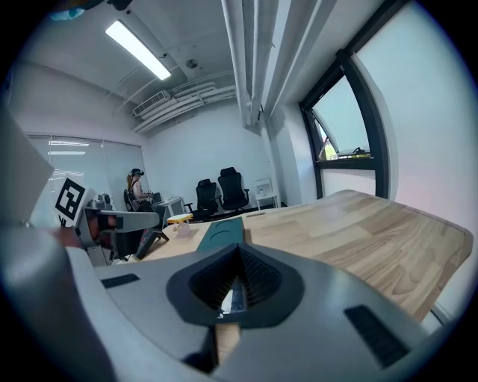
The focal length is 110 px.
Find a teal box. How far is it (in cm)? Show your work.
Position in the image: (222, 233)
Edges: (201, 238), (244, 228)
Apparent size = √((244 − 201)² + (238 − 228)²) = 44 px
Physical size ≈ 16.4 cm
Depth = focal length × physical size / apparent size = 110 × 16.4 / 44 = 41.0 cm
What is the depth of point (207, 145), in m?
2.508
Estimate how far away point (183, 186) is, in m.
2.676
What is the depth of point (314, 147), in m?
1.312
